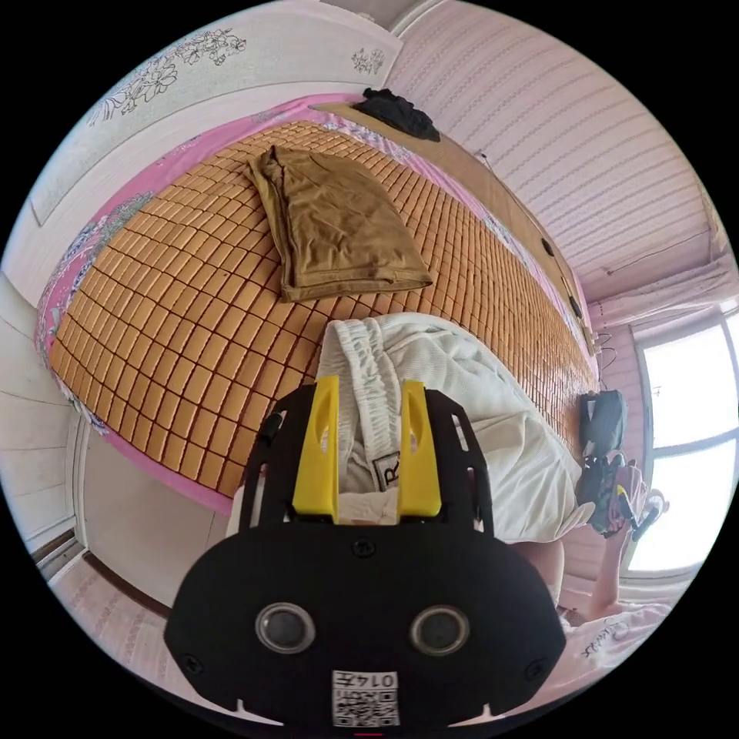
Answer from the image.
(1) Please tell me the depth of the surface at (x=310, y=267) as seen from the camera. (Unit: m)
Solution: ~0.240 m
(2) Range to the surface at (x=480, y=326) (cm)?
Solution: ~39.9 cm
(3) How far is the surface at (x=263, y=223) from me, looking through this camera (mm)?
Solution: ~245 mm
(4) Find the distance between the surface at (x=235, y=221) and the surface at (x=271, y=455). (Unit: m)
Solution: ~0.338 m
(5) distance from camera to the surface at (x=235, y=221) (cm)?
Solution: ~22.6 cm
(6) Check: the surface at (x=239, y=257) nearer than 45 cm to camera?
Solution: yes
